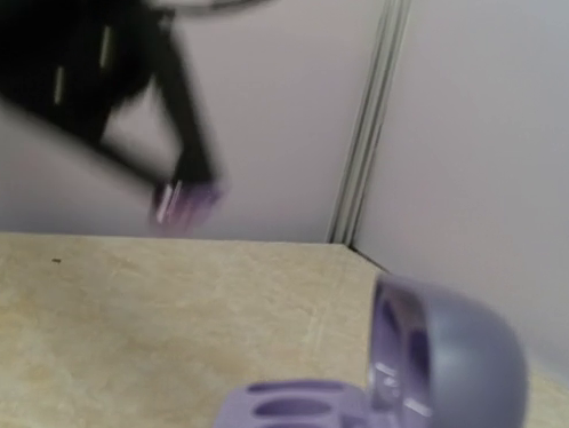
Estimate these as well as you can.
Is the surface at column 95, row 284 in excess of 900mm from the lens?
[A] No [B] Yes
[A]
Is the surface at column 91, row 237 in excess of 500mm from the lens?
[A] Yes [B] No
[A]
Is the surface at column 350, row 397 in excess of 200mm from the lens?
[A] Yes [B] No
[B]
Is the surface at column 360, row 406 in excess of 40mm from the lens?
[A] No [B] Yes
[B]
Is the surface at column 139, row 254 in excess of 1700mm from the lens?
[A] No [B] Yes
[A]
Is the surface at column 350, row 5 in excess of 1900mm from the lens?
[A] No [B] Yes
[A]
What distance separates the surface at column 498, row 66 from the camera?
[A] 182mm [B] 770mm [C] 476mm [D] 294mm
[B]
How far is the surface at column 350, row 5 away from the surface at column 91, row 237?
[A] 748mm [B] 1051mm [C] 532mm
[C]
